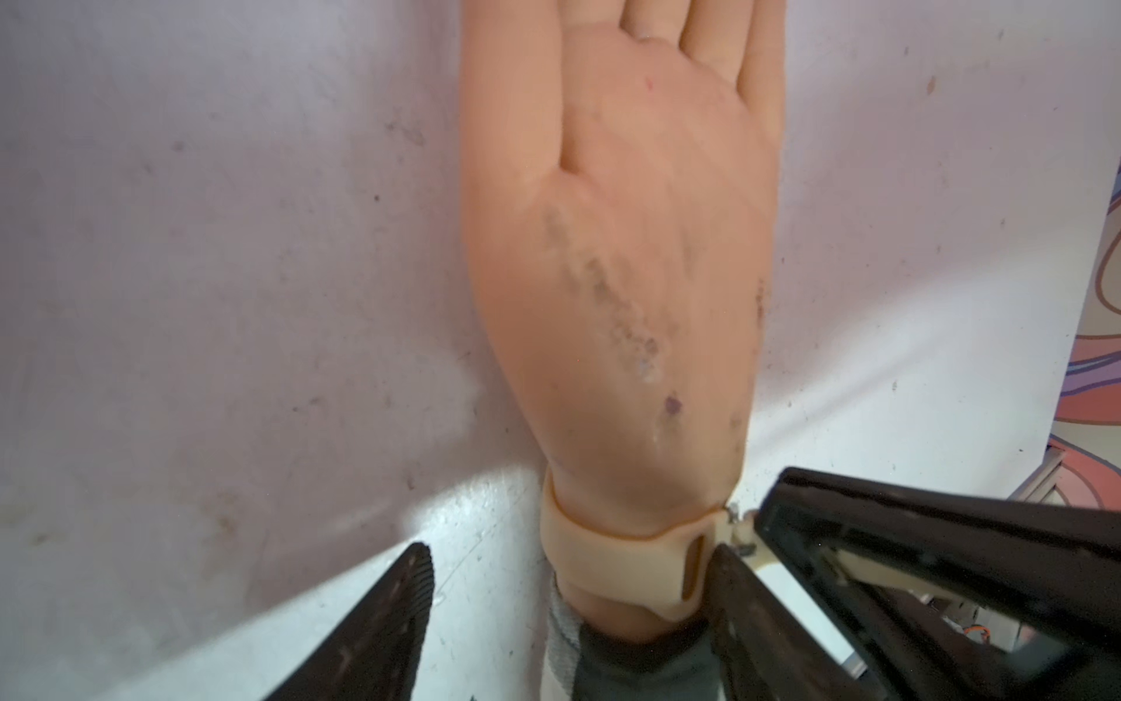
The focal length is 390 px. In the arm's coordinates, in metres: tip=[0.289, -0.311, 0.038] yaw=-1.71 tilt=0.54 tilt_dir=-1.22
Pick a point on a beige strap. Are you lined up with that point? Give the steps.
Beige strap: pixel (612, 561)
Where the gripper would land: (556, 560)
Gap right in the image: about 0.010 m
Gap up in the image: about 0.003 m
Image right, in the arm's axes = (cos(yaw), sin(yaw)) = (cos(-1.71), sin(-1.71)) = (-0.139, -0.990)
Image up, in the arm's axes = (-sin(yaw), cos(yaw)) = (0.990, -0.139)
Move = gap right * image right + gap up * image up = 0.010 * (-0.139, -0.990) + 0.003 * (0.990, -0.139) = (0.002, -0.010) m
Goal = tip + move = (0.289, -0.311) + (0.002, -0.010) = (0.291, -0.321) m
Length of the move = sqrt(0.002^2 + (-0.010)^2) = 0.010 m
Lined up (within 0.02 m)? 0.010 < 0.02, so yes
